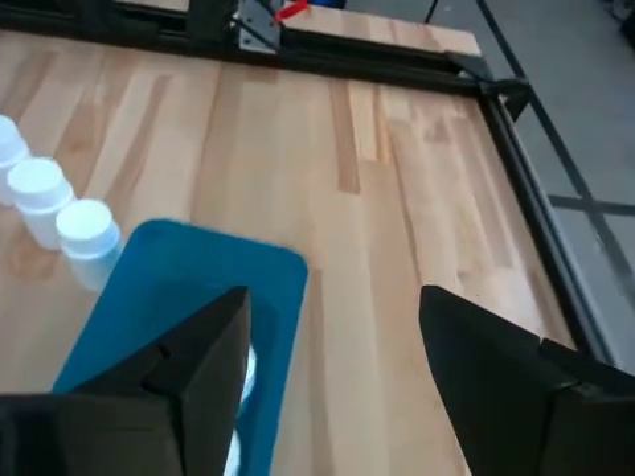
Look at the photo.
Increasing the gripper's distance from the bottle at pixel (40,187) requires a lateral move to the right.
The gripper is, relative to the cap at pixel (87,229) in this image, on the right.
